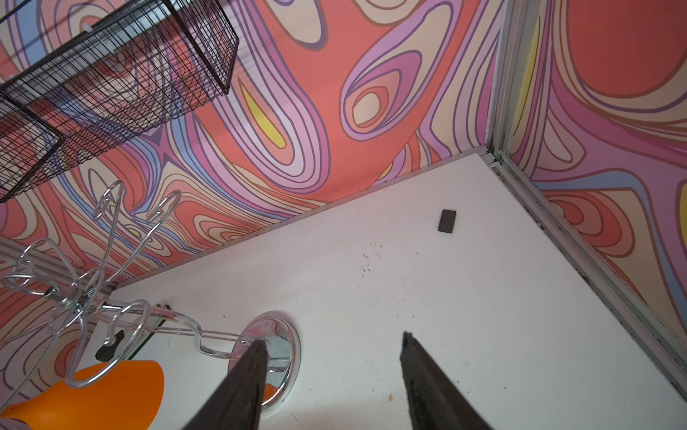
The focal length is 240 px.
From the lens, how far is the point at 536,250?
0.392m

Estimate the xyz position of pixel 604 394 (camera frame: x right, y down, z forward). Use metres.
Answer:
(0.325, 0.198, 0.283)

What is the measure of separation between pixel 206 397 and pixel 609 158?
74.8 centimetres

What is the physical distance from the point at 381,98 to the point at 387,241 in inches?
10.64

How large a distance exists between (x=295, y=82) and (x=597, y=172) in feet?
1.625

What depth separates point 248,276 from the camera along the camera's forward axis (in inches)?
23.28

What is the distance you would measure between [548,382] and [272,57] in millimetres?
597

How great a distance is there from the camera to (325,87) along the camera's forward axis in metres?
0.454

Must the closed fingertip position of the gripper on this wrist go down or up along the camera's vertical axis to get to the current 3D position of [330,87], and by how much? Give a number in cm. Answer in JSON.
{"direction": "up", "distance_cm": 27.6}

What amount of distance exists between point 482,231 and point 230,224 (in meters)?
0.608

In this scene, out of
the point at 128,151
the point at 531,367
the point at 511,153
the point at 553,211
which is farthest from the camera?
the point at 511,153

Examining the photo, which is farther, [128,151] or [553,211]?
[128,151]

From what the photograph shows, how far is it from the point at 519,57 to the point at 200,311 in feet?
2.675

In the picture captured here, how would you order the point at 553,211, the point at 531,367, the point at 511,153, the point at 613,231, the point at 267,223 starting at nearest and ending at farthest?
the point at 531,367 → the point at 613,231 → the point at 553,211 → the point at 511,153 → the point at 267,223

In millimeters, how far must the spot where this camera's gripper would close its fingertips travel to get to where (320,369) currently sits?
374

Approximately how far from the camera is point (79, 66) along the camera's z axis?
35.2cm

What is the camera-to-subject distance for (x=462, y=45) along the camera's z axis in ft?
1.395

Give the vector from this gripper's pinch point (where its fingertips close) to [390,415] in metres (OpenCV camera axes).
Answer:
(0.089, 0.219, 0.250)

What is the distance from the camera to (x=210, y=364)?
0.493 metres

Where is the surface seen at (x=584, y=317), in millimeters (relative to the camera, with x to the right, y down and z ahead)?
(347, 131, 327)

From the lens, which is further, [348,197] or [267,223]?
[267,223]

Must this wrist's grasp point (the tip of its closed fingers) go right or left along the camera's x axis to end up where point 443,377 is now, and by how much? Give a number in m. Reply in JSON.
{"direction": "right", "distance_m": 0.034}

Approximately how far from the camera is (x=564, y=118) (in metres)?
0.381

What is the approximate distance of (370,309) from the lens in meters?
0.437

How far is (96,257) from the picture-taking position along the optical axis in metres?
0.703

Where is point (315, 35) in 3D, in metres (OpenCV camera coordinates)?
(-0.023, -0.275, 0.394)

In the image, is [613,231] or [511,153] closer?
[613,231]
